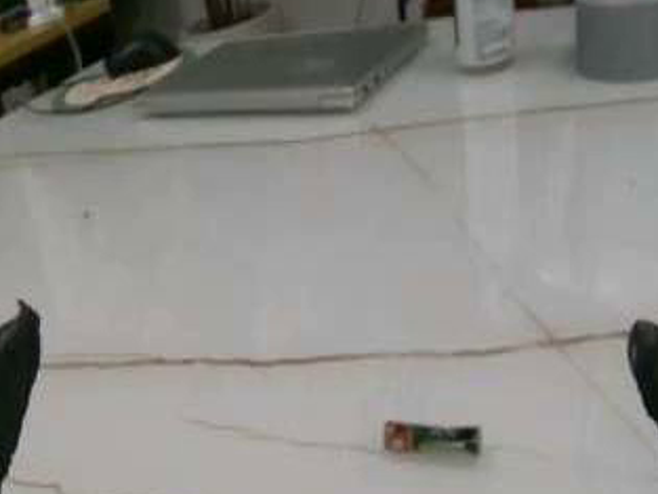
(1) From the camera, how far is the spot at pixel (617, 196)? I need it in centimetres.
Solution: 45.1
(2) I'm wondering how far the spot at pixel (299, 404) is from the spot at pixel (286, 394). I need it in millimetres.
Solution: 11
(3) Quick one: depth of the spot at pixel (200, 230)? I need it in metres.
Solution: 0.544
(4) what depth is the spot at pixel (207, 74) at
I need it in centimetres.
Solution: 81.5
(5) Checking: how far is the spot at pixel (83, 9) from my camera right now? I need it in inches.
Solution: 74.1
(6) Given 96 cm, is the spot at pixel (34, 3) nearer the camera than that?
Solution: No
